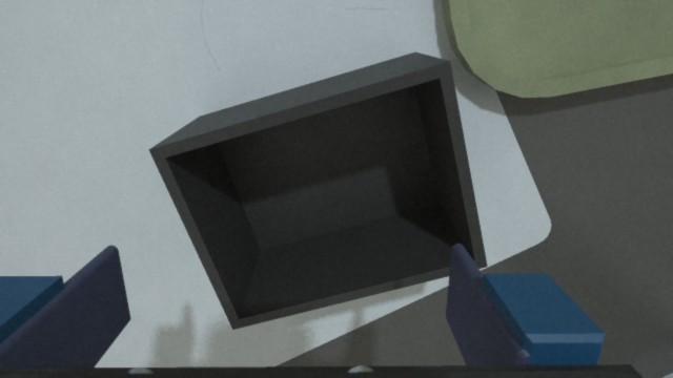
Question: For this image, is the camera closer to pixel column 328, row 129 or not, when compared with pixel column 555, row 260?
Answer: yes

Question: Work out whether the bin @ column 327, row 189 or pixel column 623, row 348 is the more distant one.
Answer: pixel column 623, row 348

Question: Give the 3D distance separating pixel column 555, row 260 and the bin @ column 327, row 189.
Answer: roughly 131 mm

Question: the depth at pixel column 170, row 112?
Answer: roughly 195 mm

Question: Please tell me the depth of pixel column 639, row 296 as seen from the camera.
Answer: roughly 236 mm

